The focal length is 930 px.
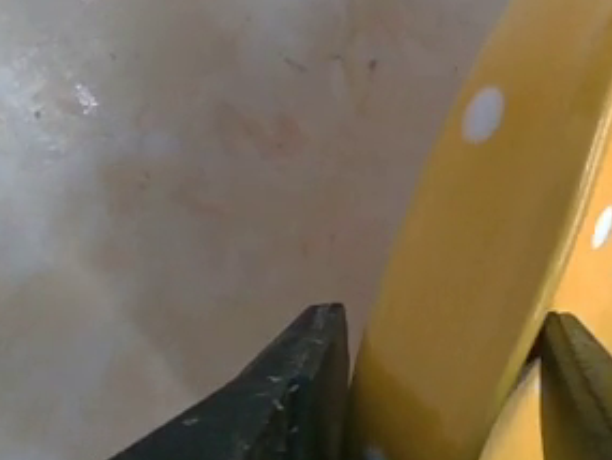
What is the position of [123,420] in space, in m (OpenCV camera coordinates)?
(-0.033, 0.035, 0.180)

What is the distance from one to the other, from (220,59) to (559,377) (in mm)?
110

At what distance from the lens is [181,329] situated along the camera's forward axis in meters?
0.187

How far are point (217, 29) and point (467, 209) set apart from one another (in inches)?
3.76

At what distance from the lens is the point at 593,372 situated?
4.30 inches

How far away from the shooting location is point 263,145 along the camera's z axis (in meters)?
0.200

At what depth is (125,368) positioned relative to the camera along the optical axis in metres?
0.181

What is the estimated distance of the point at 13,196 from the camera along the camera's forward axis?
0.173 m

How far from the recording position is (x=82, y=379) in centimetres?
17.7

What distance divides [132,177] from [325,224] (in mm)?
45

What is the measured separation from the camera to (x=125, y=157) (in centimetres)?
18.4

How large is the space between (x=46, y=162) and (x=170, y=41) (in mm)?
35

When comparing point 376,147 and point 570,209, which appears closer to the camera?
point 570,209

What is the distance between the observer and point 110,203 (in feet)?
0.597

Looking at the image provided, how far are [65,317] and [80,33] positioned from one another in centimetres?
5.3

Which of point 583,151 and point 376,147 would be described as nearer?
point 583,151

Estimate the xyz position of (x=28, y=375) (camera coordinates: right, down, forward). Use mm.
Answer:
(-48, 25, 172)

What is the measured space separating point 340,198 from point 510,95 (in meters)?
0.094

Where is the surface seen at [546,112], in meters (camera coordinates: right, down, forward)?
(0.030, -0.015, 0.112)

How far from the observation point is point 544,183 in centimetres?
11.0
